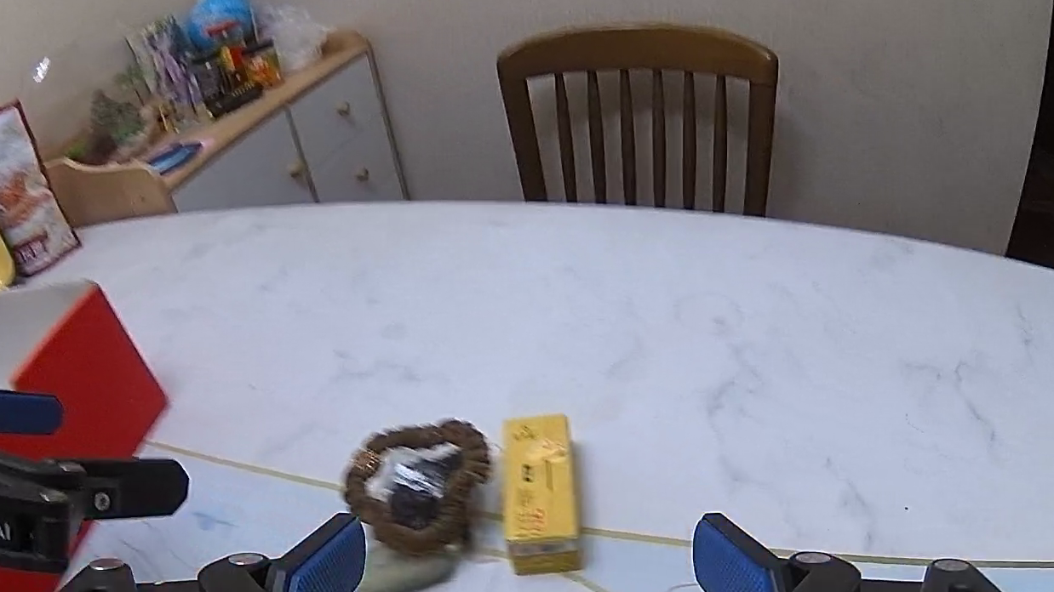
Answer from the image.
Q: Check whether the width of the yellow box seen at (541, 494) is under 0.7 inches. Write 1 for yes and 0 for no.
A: 0
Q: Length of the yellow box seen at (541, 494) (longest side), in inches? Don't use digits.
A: three inches
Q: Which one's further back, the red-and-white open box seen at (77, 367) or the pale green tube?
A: the red-and-white open box
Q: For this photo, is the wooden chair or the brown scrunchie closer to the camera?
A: the brown scrunchie
